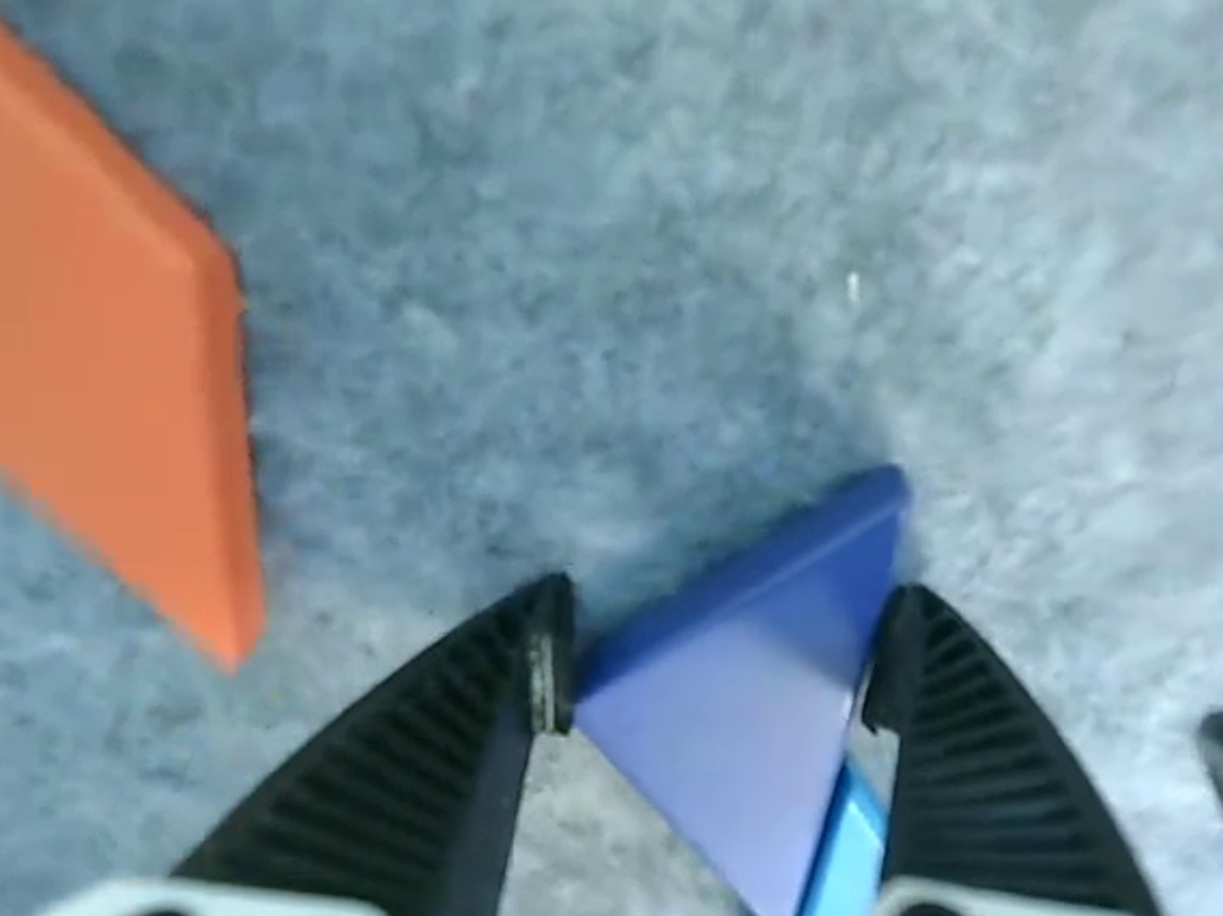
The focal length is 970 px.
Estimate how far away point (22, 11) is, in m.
0.094
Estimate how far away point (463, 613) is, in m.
0.120
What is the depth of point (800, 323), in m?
0.105
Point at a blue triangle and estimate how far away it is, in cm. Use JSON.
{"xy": [714, 697], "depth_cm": 11.2}
